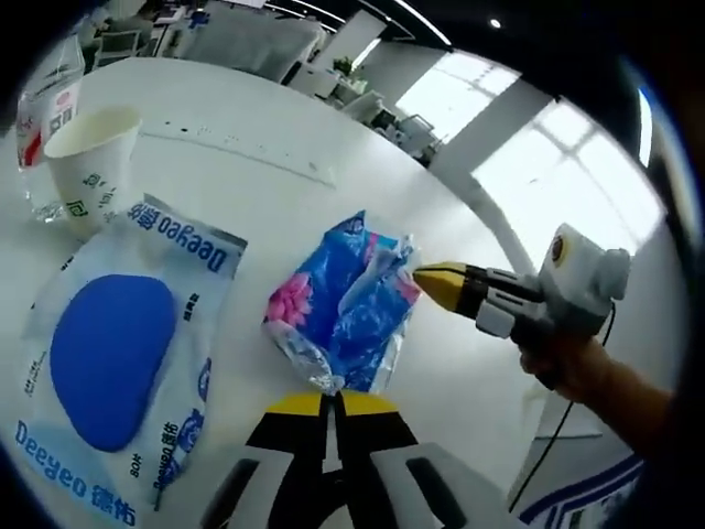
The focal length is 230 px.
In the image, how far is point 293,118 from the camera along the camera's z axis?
14.32 inches

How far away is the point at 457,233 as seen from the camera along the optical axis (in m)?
0.48

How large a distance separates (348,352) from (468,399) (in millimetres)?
221

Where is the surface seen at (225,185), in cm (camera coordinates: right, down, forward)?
(-11.8, -9.4, 20.2)

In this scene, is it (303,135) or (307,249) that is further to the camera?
(303,135)

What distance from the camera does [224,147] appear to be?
8.97 inches

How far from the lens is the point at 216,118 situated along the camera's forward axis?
25.1cm

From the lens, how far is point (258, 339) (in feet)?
0.50

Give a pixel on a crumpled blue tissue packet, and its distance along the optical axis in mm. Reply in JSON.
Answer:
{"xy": [343, 309], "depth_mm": 136}

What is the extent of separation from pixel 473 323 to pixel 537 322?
218 mm

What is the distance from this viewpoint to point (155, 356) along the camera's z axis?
0.10 metres

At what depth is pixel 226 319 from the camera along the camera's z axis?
147mm

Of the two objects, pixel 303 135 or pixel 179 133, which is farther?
pixel 303 135

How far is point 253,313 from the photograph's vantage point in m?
0.16

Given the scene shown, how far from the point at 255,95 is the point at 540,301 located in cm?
57.6

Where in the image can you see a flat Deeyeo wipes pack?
(122, 353)

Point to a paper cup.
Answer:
(94, 164)

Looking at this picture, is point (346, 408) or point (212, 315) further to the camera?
point (212, 315)

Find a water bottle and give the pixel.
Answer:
[44,120]

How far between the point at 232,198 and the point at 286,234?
6.6 centimetres

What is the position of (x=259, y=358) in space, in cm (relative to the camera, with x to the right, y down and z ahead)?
(-5.7, 5.5, 14.6)
